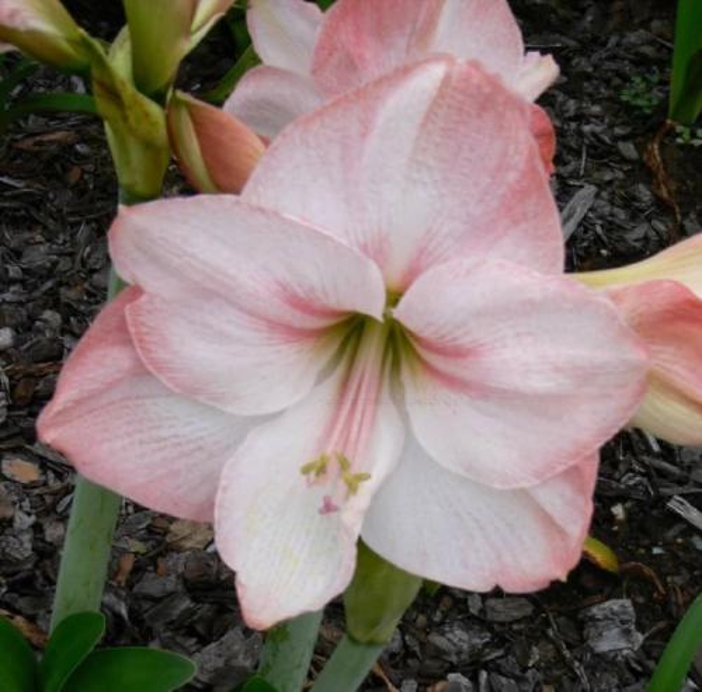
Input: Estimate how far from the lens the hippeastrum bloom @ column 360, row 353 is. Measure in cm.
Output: Roughly 56.6 cm.
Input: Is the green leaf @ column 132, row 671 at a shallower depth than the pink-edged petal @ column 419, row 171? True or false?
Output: false
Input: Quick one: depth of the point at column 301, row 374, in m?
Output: Maybe 0.558 m.
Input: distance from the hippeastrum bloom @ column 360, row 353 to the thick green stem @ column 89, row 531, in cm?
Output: They're about 15.7 cm apart.
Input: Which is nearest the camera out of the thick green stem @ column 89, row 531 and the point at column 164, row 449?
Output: The point at column 164, row 449 sits closer.
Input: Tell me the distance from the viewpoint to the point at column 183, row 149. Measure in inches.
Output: About 21.3 in from the camera.
